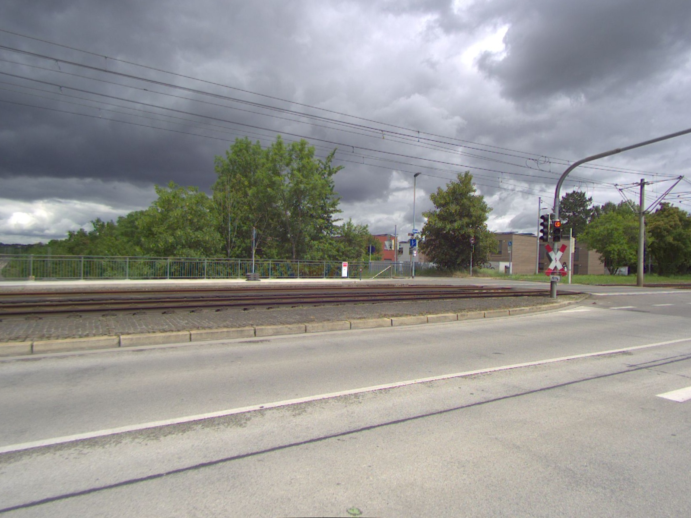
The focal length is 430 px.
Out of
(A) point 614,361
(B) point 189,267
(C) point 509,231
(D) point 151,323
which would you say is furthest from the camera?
(C) point 509,231

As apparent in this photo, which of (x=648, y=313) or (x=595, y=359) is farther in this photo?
(x=648, y=313)

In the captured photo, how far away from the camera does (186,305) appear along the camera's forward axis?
10.8 metres

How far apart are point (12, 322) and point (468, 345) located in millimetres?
8560

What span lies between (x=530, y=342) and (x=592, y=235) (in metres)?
46.6

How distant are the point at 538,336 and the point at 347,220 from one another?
86.5 feet

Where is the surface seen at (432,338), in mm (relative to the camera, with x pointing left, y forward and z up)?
(-1719, 8426, -1497)

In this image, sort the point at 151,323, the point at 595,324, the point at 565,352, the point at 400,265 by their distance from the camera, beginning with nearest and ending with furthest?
the point at 565,352 < the point at 151,323 < the point at 595,324 < the point at 400,265

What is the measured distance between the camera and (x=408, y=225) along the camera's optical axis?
114 ft

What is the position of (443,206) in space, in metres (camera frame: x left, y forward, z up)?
(-9.14, 40.33, 4.78)

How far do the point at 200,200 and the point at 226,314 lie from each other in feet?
65.3

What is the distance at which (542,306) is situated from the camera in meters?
14.2

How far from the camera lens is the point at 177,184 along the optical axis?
2689 centimetres

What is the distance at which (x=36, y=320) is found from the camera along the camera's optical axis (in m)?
8.12

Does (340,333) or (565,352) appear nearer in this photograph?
(565,352)

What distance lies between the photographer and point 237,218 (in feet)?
101

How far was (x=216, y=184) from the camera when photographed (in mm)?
35347

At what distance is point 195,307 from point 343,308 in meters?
3.79

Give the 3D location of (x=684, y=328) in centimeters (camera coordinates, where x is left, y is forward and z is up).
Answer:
(-808, 1041, -160)

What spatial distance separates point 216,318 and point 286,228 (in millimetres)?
23122

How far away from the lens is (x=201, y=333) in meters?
7.86

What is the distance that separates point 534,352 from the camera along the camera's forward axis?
7.17 meters

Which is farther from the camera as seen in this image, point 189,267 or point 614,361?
point 189,267
